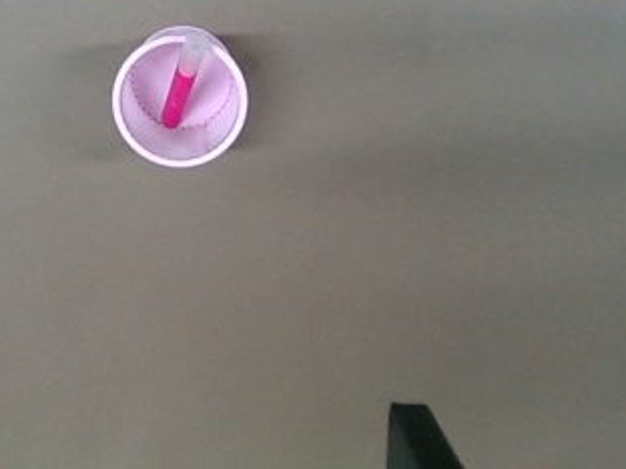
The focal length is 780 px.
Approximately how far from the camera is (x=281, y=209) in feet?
2.12

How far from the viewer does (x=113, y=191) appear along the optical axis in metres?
0.62

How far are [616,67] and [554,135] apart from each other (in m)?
0.07

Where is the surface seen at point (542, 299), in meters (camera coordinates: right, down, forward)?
(0.195, 0.054, 0.710)

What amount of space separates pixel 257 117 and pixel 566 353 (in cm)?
35.0

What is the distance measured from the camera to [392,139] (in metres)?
0.64

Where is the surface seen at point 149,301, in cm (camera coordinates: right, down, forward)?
(-14.0, 5.7, 65.9)

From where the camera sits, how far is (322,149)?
24.95 inches

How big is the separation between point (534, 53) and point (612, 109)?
0.08 metres

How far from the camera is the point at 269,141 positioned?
0.62 m

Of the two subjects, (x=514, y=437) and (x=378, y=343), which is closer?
(x=378, y=343)

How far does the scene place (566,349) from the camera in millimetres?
732

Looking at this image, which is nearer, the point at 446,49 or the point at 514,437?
the point at 446,49

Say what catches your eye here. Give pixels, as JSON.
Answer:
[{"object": "pink cup", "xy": [143, 113]}]

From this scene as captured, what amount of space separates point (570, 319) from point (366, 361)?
0.18 meters

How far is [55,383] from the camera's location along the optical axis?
674mm

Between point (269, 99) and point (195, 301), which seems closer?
point (269, 99)

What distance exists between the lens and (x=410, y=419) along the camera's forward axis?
149 millimetres
